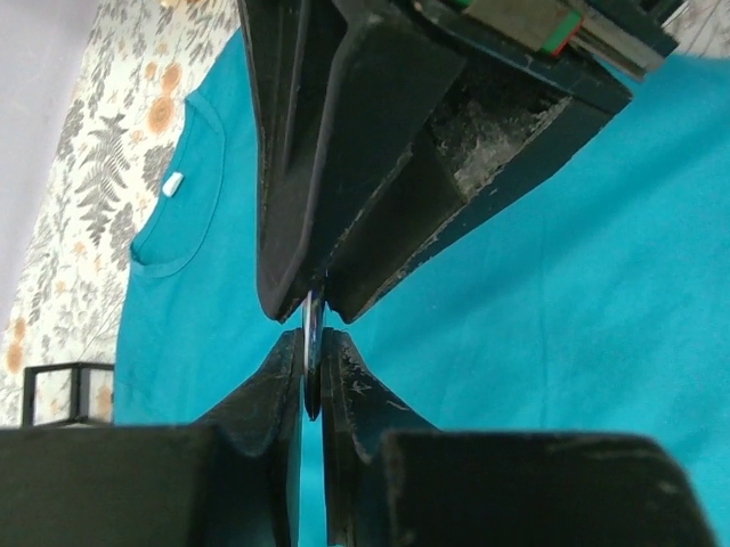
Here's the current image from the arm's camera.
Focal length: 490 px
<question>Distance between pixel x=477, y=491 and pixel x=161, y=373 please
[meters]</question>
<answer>The distance is about 0.493 meters.</answer>
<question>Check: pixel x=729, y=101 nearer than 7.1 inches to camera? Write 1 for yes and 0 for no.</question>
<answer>0</answer>
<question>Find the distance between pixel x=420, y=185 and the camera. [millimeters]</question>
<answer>I'd estimate 117 millimeters.</answer>
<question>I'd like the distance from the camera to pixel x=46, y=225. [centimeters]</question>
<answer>Approximately 59.7 centimeters.</answer>
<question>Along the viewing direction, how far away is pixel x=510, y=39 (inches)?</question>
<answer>The camera is 3.1 inches from pixel x=510, y=39.</answer>
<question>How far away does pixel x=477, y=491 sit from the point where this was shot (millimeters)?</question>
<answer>It's about 31 millimeters away.</answer>
